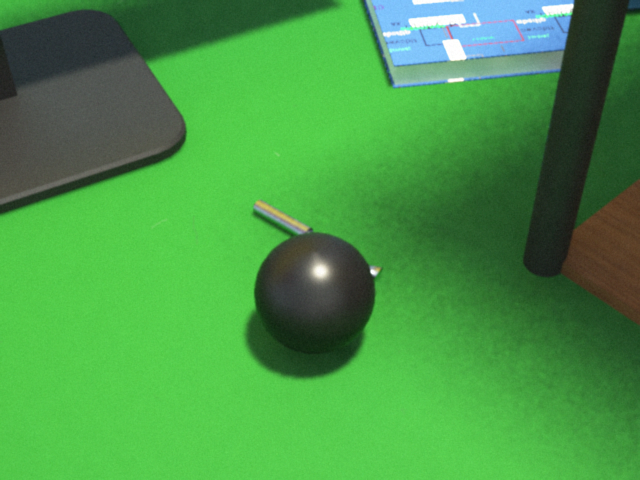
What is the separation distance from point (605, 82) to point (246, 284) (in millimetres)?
201

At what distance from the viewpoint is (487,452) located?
0.42m

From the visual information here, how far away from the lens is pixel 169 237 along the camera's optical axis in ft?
1.71

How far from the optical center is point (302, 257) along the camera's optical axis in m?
0.43

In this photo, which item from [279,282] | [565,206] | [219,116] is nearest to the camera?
[279,282]

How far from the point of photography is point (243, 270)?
50.3 centimetres

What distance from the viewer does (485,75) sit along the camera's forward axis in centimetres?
62.0

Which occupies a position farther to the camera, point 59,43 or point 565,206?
point 59,43

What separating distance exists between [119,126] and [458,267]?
8.60 inches

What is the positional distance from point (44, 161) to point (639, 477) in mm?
355

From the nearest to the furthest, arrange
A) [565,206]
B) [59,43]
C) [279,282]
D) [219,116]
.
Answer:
[279,282] < [565,206] < [219,116] < [59,43]

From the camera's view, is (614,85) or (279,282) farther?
(614,85)

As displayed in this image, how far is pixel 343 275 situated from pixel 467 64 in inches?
9.29

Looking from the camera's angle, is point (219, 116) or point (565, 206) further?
point (219, 116)

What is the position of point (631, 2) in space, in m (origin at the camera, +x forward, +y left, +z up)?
(0.662, -0.213, 0.162)

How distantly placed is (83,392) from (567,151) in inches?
9.76

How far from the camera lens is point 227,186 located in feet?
1.80

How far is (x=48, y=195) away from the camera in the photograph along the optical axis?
21.29 inches

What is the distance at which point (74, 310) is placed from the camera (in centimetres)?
48.5

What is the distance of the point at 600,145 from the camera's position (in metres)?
0.57

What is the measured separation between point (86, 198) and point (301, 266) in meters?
0.17

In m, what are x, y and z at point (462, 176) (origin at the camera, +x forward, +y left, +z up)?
(0.554, -0.081, 0.036)

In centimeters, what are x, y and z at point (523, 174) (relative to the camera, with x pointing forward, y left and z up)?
(55.4, -11.6, 3.7)
